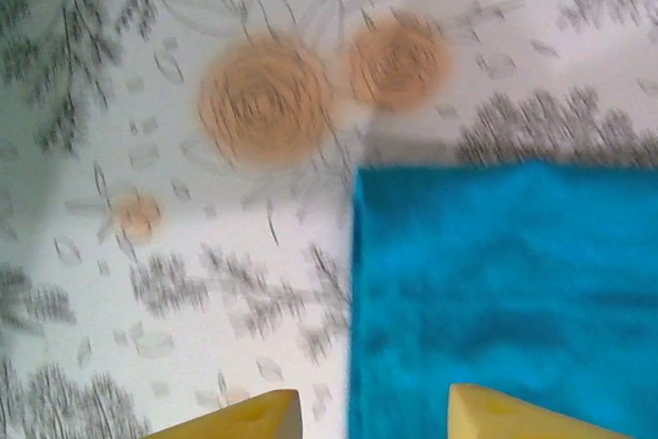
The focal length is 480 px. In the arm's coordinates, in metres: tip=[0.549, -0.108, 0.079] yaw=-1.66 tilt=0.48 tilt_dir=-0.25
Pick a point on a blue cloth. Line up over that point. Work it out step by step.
Blue cloth: pixel (586, 294)
Spot straight below the gripper: (360, 351)
Error right in the picture: about 0.072 m
Error up in the picture: about 0.015 m
Picture right, in the arm's axes = (cos(yaw), sin(yaw)) = (cos(-1.66), sin(-1.66)) = (-0.089, -0.996)
Picture up, in the arm's axes = (-sin(yaw), cos(yaw)) = (0.996, -0.089)
Move = error right * picture right + error up * picture up = 0.072 * (-0.089, -0.996) + 0.015 * (0.996, -0.089) = (0.009, -0.073) m
Target = tip + move = (0.549, -0.108) + (0.009, -0.073) = (0.558, -0.181) m
Length of the move = sqrt(0.009^2 + (-0.073)^2) = 0.074 m
Lined up already (within 0.02 m)? 0.074 >= 0.02, so no
